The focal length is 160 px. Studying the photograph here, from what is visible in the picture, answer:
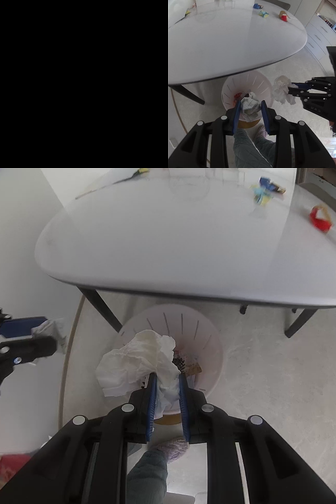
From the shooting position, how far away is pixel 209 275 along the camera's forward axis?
0.12 metres

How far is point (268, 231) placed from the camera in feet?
0.46

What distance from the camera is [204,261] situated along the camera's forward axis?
0.433 feet

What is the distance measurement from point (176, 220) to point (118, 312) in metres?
0.96

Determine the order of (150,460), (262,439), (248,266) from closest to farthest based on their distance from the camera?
(262,439)
(248,266)
(150,460)

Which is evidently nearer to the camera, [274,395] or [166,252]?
[166,252]

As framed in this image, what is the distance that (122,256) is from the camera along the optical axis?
15.4 cm

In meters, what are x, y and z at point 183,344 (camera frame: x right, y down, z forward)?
(0.049, 0.029, 0.530)

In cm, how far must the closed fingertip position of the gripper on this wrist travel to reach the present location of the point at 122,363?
4.0

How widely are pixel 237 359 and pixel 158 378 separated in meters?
0.82

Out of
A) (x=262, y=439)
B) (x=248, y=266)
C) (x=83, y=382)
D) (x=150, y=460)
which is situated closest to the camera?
(x=262, y=439)

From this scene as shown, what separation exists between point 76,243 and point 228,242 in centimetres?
22.7

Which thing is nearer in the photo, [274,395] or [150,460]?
[150,460]

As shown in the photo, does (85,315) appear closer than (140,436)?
No

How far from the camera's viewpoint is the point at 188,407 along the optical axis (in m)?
0.08

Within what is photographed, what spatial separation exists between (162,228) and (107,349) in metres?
0.92

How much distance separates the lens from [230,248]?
13.4 cm

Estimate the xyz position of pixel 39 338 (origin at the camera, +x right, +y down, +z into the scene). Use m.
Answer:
(-0.101, 0.001, 0.096)

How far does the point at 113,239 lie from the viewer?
172 mm

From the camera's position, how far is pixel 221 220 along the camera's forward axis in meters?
0.16

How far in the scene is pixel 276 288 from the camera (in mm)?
111

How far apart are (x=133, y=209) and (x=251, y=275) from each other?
0.749ft

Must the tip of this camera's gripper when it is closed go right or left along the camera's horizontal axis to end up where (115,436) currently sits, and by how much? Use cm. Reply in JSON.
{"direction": "left", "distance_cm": 2.1}

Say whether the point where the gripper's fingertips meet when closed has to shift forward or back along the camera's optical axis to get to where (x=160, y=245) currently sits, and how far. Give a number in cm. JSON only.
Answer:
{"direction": "forward", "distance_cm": 2.1}

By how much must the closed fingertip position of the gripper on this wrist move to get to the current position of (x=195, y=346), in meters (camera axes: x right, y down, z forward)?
(0.086, -0.006, 0.368)

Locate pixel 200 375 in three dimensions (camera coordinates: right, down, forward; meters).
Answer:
(0.105, 0.126, 0.501)

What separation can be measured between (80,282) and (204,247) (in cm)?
14.2
